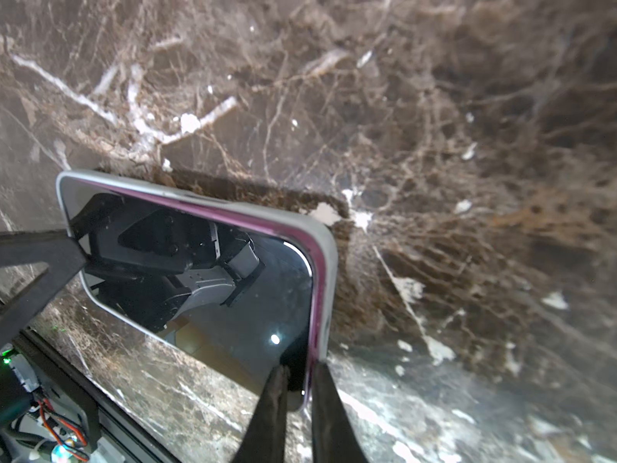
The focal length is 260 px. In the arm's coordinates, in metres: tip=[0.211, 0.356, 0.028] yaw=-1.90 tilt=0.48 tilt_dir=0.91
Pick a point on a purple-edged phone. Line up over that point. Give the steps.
Purple-edged phone: at (216, 274)
Going straight down, the gripper lands at: (300, 372)
Gap right in the image ≈ -0.038 m
Gap up in the image ≈ 0.029 m
Image right, in the arm's axes = (cos(yaw), sin(yaw)) = (cos(-1.90), sin(-1.90)) = (-0.323, -0.946)
Image up, in the arm's axes = (-sin(yaw), cos(yaw)) = (0.946, -0.323)
Move = gap right × image right + gap up × image up = -0.038 × (-0.323, -0.946) + 0.029 × (0.946, -0.323) = (0.040, 0.027) m
Goal = tip + move = (0.211, 0.356) + (0.040, 0.027) = (0.251, 0.383) m
Distance to move = √(0.040² + 0.027²) = 0.048 m
Lined up to begin with (within 0.02 m)? 0.048 ≥ 0.02, so no
